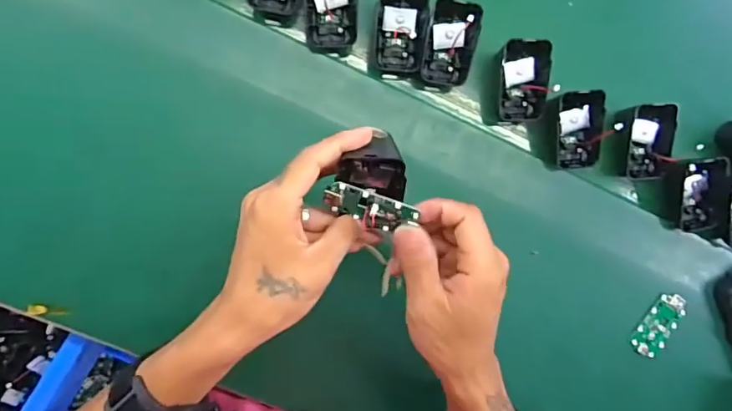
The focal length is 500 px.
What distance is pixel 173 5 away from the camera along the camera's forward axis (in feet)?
1.448

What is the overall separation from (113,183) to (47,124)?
80 millimetres

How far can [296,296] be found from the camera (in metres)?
0.304

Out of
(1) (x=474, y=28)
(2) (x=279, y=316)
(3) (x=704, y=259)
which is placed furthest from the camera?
(3) (x=704, y=259)

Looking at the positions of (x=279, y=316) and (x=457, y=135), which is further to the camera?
(x=457, y=135)

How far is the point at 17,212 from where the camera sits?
47.8 cm

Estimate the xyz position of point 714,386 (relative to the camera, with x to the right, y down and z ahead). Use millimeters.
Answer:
(354, 184, 503)

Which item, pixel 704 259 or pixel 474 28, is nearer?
pixel 474 28

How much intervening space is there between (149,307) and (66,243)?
0.102 meters

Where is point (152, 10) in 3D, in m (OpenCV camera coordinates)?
(-0.192, -0.175, 0.446)

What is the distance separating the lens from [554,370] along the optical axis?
51.9 centimetres

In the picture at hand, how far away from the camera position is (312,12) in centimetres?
42.2

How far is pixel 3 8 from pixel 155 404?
0.373 meters

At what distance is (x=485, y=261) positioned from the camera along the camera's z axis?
30.8 centimetres

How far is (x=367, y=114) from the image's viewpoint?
17.21 inches

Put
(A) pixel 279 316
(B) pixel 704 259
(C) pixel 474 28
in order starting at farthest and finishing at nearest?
(B) pixel 704 259 → (C) pixel 474 28 → (A) pixel 279 316

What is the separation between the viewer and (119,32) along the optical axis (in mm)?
458

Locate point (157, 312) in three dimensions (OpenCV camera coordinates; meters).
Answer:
(-0.207, 0.106, 0.491)

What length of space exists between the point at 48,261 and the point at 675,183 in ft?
1.973

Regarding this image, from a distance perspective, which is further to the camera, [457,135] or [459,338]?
[457,135]

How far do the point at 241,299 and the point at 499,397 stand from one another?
19.6 cm

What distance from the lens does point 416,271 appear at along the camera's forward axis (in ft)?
1.028

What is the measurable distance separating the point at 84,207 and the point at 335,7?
0.311m
